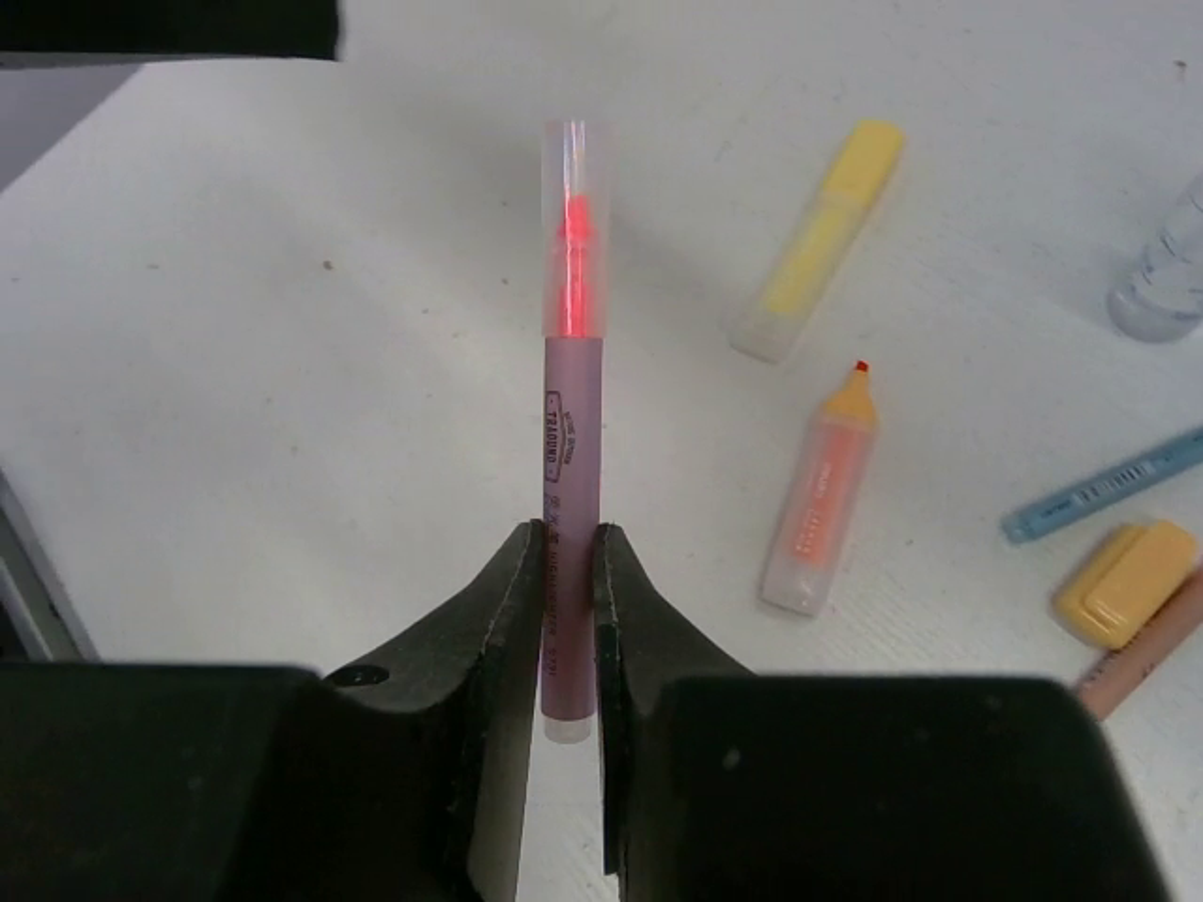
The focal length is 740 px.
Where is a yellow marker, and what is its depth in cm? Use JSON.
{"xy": [765, 329], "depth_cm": 31.0}
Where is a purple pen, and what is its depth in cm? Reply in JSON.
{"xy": [574, 149], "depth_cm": 13.8}
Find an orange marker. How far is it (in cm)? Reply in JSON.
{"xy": [809, 544], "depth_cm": 27.3}
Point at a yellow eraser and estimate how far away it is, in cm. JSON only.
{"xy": [1138, 568], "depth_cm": 24.0}
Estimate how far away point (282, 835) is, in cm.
3.6
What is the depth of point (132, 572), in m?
0.36
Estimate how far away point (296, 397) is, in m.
0.37
